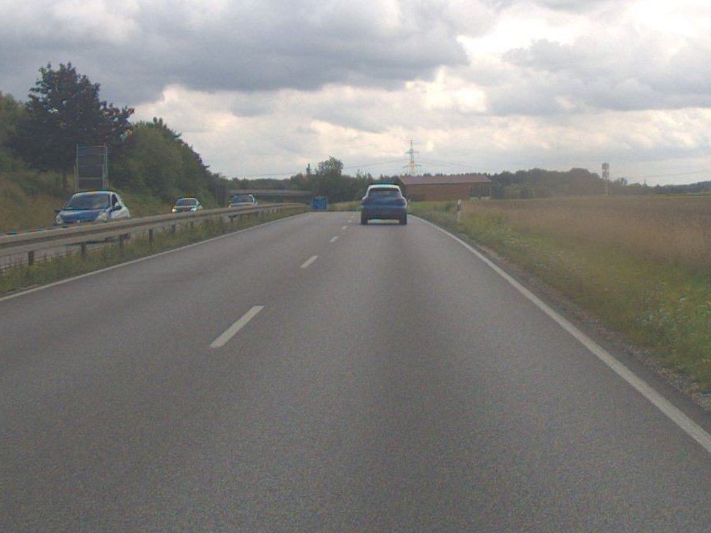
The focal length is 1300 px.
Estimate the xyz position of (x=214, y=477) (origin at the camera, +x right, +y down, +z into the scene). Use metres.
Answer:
(-0.74, 1.06, 7.03)

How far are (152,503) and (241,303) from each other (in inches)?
417

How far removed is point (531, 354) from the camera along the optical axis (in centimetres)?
1180

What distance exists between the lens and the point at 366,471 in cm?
708

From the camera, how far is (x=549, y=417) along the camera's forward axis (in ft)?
28.2

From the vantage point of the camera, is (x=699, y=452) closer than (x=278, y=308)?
Yes

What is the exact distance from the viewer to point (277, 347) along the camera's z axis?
40.6ft

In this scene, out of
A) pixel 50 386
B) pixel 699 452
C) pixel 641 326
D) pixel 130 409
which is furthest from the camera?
pixel 641 326

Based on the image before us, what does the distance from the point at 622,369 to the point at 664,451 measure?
10.8 ft

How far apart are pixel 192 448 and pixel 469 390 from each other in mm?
2816

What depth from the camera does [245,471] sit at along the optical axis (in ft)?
23.2

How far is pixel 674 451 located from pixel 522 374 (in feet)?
10.0

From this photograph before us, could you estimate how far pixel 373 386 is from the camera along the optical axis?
388 inches

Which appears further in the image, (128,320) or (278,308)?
(278,308)

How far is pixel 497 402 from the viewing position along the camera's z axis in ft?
30.1

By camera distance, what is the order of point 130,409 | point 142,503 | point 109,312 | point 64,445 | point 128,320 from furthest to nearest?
point 109,312 > point 128,320 > point 130,409 > point 64,445 > point 142,503

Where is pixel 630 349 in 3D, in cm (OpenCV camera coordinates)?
(260, 75, 1223)

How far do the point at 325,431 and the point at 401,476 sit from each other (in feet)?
4.77

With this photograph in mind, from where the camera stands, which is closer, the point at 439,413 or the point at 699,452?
the point at 699,452

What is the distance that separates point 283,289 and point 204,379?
8673 millimetres

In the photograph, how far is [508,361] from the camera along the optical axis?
11.3 metres

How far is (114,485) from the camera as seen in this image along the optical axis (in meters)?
6.78

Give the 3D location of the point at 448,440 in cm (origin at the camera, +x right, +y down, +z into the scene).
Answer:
(57, 100, 794)
